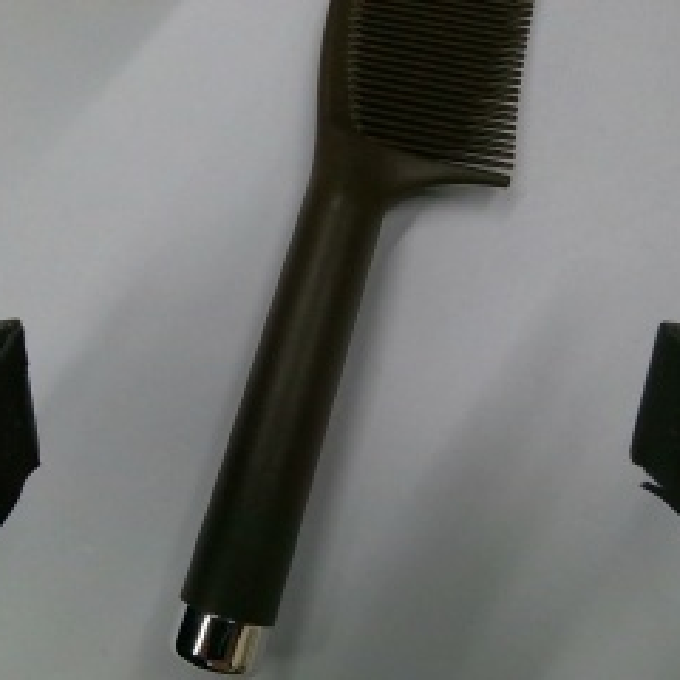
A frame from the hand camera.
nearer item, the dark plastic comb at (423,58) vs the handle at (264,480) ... handle
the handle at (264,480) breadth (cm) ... 1.7
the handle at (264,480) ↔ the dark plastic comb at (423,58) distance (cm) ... 10.9
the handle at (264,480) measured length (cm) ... 9.4
